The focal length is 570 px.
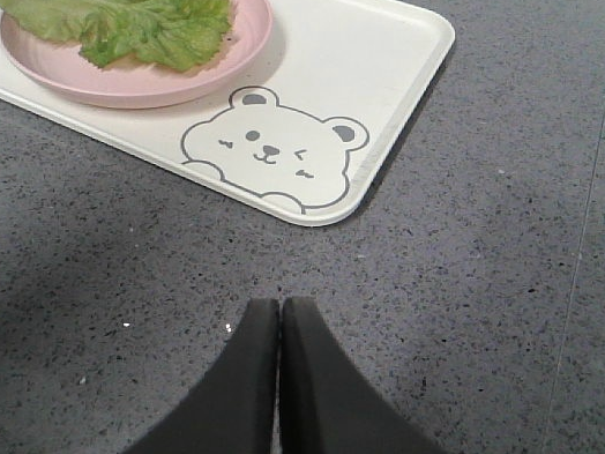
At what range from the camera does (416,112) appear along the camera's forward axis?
16.49 inches

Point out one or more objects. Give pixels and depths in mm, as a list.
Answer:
- bear drawing (273, 148): 379 mm

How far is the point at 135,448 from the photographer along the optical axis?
0.221ft

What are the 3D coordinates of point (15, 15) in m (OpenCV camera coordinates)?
(-0.210, -0.155, 0.406)

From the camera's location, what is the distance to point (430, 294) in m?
0.32

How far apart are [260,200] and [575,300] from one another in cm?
18.4

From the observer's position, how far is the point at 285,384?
98 millimetres

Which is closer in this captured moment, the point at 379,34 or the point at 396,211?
the point at 396,211

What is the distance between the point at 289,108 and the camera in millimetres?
409

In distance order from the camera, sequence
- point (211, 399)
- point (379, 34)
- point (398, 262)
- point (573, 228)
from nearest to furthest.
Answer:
point (211, 399)
point (398, 262)
point (573, 228)
point (379, 34)

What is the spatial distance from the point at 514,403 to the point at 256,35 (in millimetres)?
315

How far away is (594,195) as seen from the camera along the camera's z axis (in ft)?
1.25

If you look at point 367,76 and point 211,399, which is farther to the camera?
point 367,76

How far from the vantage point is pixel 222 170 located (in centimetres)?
36.1

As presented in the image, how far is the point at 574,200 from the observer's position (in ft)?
1.23

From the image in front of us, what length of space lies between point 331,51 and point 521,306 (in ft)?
0.83

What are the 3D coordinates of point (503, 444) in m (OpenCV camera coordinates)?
(0.090, 0.098, 0.269)

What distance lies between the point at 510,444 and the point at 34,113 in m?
0.34
